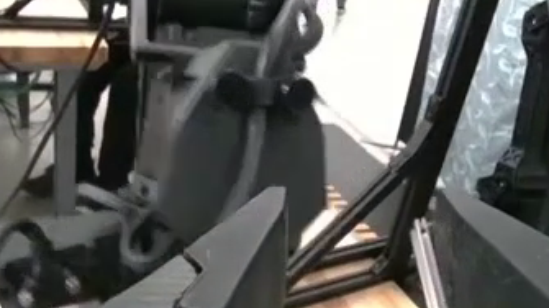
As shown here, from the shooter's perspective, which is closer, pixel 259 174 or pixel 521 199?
pixel 259 174

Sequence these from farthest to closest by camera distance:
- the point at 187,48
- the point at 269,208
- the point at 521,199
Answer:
the point at 521,199, the point at 187,48, the point at 269,208

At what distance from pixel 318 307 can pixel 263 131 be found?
572 mm

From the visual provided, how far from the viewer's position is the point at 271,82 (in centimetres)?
20.3

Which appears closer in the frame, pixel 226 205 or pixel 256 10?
pixel 226 205

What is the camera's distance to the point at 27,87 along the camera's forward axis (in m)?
2.713

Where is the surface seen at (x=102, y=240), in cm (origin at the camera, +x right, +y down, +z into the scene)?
(-8.1, 4.1, 26.3)

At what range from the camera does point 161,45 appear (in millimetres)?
239

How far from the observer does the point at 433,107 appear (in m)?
0.662

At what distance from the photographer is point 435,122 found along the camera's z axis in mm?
667

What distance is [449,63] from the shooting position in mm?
641

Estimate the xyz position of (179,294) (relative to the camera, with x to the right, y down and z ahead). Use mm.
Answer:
(-12, 17, 68)

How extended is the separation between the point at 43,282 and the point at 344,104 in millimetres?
3495

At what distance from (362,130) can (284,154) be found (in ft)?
10.713

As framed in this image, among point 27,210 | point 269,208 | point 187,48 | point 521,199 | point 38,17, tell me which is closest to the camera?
point 269,208

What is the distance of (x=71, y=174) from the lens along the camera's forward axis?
1.817m

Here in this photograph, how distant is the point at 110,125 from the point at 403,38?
3721 millimetres

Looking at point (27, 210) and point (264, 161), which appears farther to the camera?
point (27, 210)

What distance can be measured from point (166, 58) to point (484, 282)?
186 millimetres

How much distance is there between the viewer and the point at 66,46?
1.443 m

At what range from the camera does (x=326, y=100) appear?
368.9cm

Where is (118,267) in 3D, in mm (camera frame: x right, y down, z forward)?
(-73, 54, 262)

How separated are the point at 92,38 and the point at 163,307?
1.579 meters
